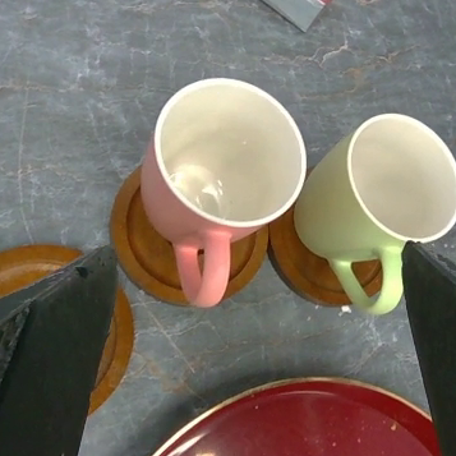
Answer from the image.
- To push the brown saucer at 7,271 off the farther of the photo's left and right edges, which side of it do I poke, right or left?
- Left
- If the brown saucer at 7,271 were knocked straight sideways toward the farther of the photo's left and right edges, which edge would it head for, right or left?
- Right
